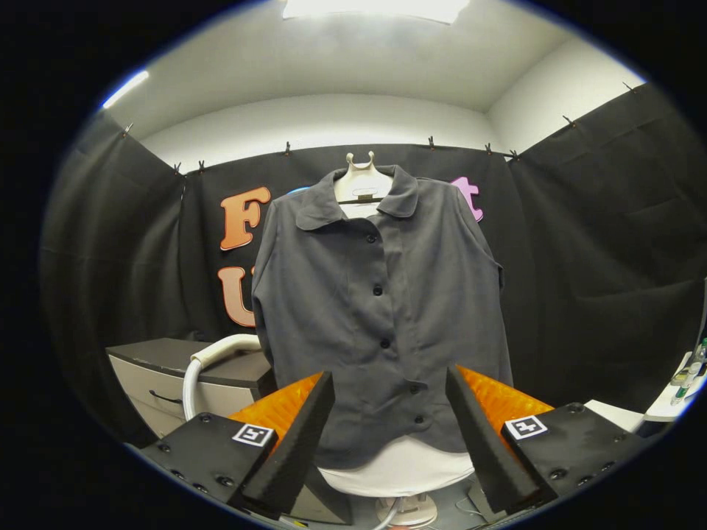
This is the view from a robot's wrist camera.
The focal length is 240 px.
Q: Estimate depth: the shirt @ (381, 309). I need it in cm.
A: 39.0
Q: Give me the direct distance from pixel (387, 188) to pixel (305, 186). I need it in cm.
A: 79.1
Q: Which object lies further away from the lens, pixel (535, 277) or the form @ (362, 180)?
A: pixel (535, 277)
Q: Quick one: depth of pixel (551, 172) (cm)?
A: 93.3
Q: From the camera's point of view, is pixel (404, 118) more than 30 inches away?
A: Yes.
